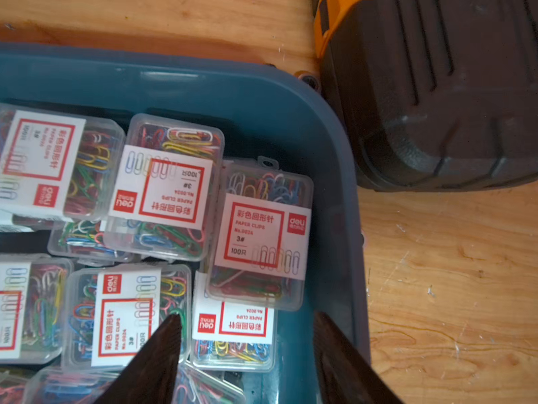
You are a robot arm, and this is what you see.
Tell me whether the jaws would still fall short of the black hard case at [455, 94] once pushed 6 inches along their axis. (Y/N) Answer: N
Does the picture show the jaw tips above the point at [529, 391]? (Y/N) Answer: Y
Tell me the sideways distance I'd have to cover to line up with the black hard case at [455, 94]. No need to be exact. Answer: Right by 4 inches
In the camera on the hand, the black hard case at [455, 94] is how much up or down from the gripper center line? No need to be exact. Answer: Up by 3 inches
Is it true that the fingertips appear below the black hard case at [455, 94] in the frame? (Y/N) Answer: Y
